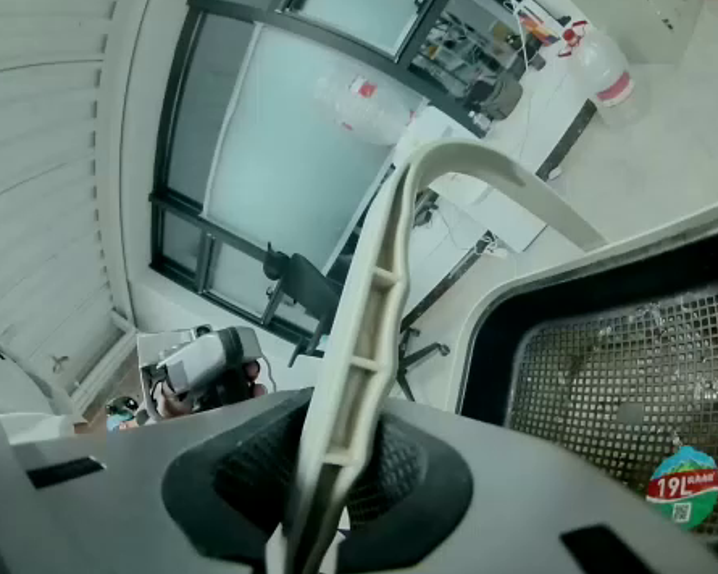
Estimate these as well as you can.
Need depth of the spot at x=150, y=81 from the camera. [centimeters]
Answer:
97 centimeters.
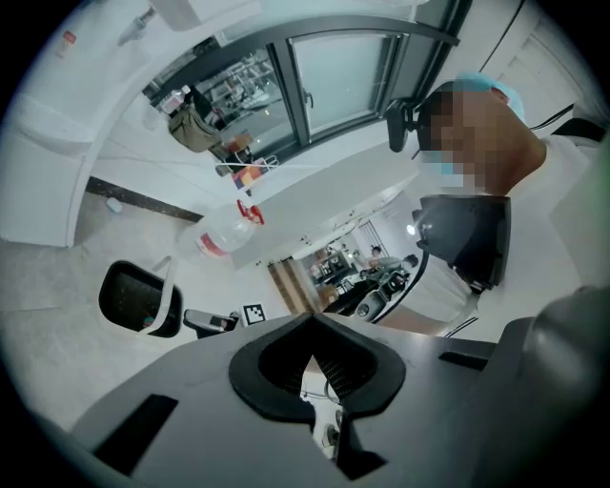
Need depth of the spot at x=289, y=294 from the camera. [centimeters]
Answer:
168 centimeters.
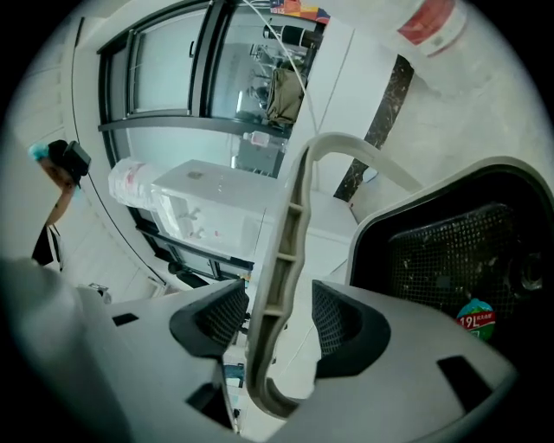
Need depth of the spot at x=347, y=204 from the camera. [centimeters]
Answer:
60 centimeters.
